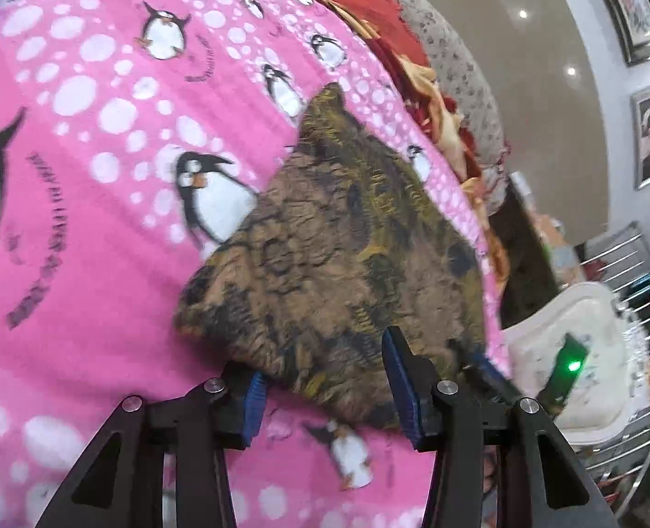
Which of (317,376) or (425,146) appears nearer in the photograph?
(317,376)

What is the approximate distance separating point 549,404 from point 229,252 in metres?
0.27

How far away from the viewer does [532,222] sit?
1.19 m

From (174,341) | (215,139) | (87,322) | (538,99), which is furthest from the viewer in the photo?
(538,99)

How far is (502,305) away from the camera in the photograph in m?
1.15

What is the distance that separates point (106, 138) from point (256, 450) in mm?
134

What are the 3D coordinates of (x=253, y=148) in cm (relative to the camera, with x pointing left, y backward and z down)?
(4.1, -15.1, -6.6)

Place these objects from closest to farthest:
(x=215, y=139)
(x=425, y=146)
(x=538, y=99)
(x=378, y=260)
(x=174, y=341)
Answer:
(x=174, y=341), (x=215, y=139), (x=378, y=260), (x=425, y=146), (x=538, y=99)

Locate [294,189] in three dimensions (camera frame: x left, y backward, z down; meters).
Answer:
(0.016, -0.144, -0.039)

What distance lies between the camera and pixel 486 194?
113.9cm

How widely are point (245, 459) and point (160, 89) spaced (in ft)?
0.55

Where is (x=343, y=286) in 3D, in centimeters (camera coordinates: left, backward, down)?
(-0.9, -14.7, 1.2)

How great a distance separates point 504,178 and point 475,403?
4.728 ft

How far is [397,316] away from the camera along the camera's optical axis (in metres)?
0.18

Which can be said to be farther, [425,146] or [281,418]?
[425,146]

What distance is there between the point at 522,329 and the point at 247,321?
87.2 centimetres

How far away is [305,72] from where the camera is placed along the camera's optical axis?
0.786 feet

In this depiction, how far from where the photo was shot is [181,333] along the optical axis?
0.09 m

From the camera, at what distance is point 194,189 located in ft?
0.36

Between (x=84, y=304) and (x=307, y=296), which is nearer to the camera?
(x=84, y=304)

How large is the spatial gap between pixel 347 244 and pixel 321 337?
2.29 inches

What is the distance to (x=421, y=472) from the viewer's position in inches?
6.30

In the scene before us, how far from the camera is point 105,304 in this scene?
0.224 ft
